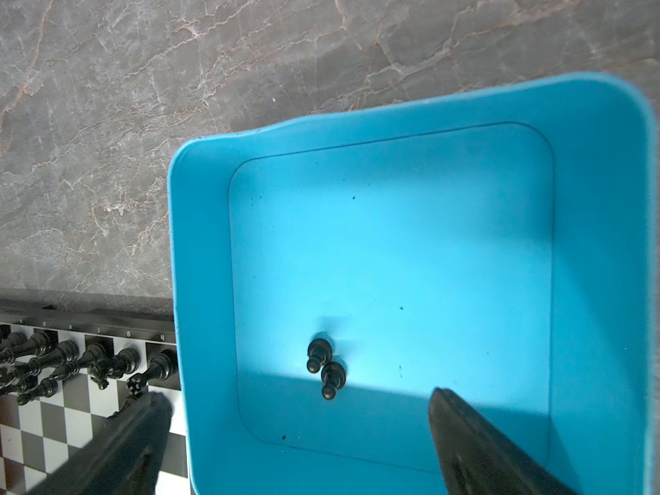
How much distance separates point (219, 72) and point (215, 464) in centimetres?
23.3

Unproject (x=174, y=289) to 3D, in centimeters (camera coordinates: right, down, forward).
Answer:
(-8.0, 2.0, 13.3)

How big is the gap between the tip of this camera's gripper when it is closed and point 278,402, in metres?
0.11

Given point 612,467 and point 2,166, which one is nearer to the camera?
point 612,467

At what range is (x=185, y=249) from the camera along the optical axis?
0.14 m

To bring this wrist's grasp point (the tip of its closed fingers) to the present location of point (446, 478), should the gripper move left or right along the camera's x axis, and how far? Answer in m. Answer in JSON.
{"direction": "right", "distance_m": 0.048}

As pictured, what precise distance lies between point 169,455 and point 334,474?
12.7 centimetres

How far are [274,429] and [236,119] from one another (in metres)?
0.20

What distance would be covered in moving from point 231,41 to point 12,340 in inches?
11.63

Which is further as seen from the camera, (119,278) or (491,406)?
(119,278)

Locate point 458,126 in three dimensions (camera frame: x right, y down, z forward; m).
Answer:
(0.064, -0.058, 0.150)

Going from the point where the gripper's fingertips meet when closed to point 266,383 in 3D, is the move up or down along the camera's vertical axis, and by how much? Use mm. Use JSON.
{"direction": "down", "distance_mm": 38}

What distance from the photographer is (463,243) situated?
0.16m

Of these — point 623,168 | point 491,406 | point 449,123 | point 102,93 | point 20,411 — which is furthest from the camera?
point 20,411

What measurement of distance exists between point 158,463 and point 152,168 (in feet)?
0.61

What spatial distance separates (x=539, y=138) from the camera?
0.15 meters

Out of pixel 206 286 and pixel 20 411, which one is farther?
pixel 20 411

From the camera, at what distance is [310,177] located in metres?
0.17

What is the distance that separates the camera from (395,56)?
163mm

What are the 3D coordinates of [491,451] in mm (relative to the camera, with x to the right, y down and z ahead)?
(38, 46, 71)

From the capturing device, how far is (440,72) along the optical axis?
0.16 metres

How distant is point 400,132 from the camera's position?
15.1cm

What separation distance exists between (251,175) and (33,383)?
270 mm

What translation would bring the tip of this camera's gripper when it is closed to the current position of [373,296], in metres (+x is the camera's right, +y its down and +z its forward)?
(0.037, -0.022, 0.078)

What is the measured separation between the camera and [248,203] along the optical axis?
183 mm

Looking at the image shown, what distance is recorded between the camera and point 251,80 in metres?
0.18

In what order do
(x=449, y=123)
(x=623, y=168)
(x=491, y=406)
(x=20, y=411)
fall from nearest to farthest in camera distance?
(x=623, y=168)
(x=449, y=123)
(x=491, y=406)
(x=20, y=411)
